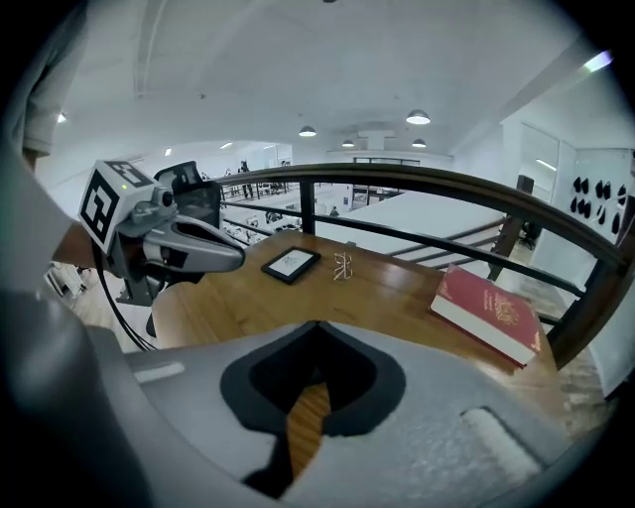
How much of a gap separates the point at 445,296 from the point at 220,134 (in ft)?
16.876

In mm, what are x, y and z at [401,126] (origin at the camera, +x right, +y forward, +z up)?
(2666, 3592, 3892)

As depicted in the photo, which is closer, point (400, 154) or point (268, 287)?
point (268, 287)

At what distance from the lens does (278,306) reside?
302 mm

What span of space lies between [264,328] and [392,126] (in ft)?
19.460

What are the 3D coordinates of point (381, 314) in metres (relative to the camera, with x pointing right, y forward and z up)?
(0.129, 0.274, -0.132)

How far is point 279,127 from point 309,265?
4.989 m

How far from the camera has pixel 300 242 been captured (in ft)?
1.853

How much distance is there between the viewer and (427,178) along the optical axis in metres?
0.357

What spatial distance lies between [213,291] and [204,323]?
10.4 centimetres

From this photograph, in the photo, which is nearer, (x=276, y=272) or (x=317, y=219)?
(x=276, y=272)

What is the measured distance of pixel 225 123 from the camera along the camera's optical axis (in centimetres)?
277.9

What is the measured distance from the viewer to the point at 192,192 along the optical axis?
0.694m

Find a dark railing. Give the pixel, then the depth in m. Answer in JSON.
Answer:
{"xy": [428, 179], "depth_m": 0.356}

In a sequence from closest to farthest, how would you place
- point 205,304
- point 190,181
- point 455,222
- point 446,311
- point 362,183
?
point 446,311 → point 205,304 → point 362,183 → point 190,181 → point 455,222

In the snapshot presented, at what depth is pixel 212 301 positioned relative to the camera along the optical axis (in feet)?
1.005

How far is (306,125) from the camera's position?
3.890 meters

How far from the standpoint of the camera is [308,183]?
625mm
